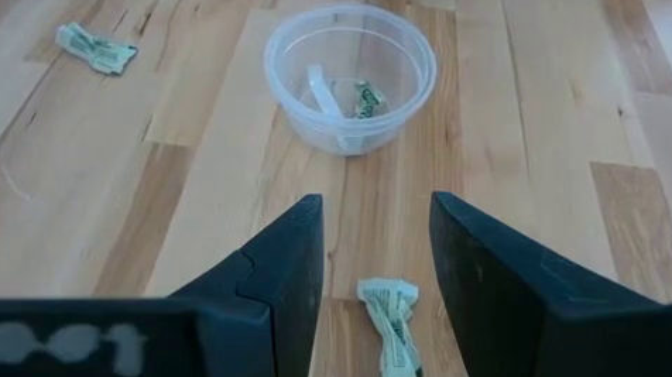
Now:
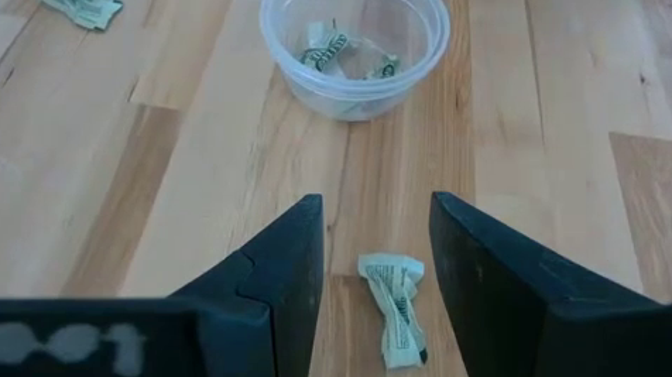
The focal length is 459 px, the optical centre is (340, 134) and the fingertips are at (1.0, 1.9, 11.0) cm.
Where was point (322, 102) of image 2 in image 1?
[322, 138]
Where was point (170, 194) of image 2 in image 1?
[181, 226]
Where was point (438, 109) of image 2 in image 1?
[429, 143]
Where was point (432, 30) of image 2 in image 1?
[421, 70]
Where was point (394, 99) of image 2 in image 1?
[388, 134]
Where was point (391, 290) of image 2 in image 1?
[387, 312]
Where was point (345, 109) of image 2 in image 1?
[343, 144]
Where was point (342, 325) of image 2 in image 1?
[342, 346]
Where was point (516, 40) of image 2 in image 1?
[501, 77]
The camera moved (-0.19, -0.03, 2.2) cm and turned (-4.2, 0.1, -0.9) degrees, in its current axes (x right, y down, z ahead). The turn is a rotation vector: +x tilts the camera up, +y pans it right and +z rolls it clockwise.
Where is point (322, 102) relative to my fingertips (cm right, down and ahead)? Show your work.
In image 1: (322, 138)
Lens distortion: small
Corrected for the turn = (322, 138) rotated by (4.2, -0.1, 0.9) degrees = (321, 104)
Shift in y = 104 - 102 = 2 px, too small to triangulate
Depth ≈ 26.5 cm
Right of the camera = (x - centre x) * depth / focal length = (322 - 340) * 26.5 / 459 = -1.0 cm
Down from the camera = (y - centre y) * depth / focal length = (102 - 134) * 26.5 / 459 = -1.8 cm
From the fingertips = (right, down, depth) - fingertips = (-1.0, -1.8, 26.5) - (1.0, 1.9, 11.0) = (-2.0, -3.7, 15.5) cm
Is that point where the fingertips would close? no
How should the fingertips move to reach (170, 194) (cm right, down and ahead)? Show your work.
In image 1: (181, 226)
Lens distortion: small
Corrected for the turn = (181, 226) rotated by (4.2, -0.1, 0.9) degrees = (181, 189)
Shift in x = 181 - 170 = 11 px
Pixels from centre = 181 - 340 = -159 px
Depth = (focal length * move right - pixels from centre * move ahead) / shift = (459 * (-0.19) - (-159) * 2.2) / 11 = (-87.21 - (-349.8)) / 11 = 262.59 / 11 = 23.9 cm
Right of the camera = (x - centre x) * depth / focal length = (170 - 340) * 23.9 / 459 = -8.9 cm
Down from the camera = (y - centre y) * depth / focal length = (194 - 134) * 23.9 / 459 = 3.1 cm
From the fingertips = (right, down, depth) - fingertips = (-8.9, 3.1, 23.9) - (1.0, 1.9, 11.0) = (-9.9, 1.2, 12.9) cm
Is that point where the fingertips would close? no
